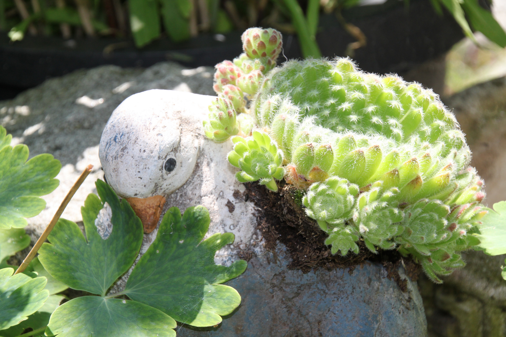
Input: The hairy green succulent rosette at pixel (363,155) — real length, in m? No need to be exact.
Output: 0.13 m.
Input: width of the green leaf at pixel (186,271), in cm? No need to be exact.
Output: 5 cm.
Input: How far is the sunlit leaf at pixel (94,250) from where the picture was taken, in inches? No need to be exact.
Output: 10 in.
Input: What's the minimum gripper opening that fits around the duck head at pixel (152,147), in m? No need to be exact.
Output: 0.05 m.
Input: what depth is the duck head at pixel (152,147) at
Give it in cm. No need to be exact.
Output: 24 cm.
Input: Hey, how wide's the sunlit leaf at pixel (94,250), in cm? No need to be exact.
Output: 4 cm.
